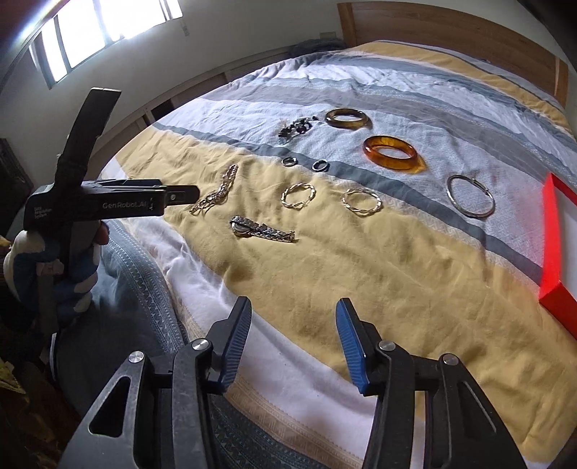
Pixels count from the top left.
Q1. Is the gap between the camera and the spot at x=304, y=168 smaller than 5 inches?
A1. No

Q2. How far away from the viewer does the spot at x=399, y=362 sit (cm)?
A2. Close to 6.1 centimetres.

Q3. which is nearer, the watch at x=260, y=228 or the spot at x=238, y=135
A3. I'd say the watch at x=260, y=228.

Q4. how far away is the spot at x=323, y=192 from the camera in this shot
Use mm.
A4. The spot at x=323, y=192 sits about 233 millimetres away.

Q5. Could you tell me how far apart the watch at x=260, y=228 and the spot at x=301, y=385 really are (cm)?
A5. Around 14.9 centimetres.

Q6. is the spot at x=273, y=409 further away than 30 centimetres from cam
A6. No

